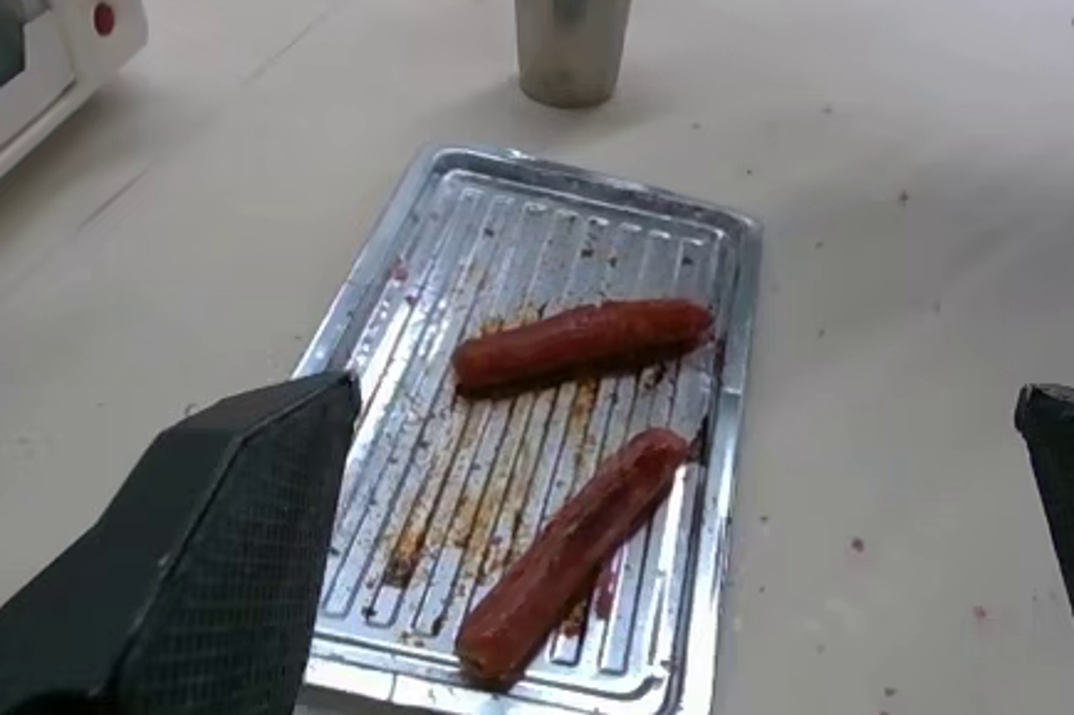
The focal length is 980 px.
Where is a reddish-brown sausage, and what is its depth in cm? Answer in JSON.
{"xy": [550, 577], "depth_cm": 25.8}
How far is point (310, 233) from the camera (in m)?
0.37
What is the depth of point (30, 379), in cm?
31.2
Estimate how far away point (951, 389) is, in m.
0.33
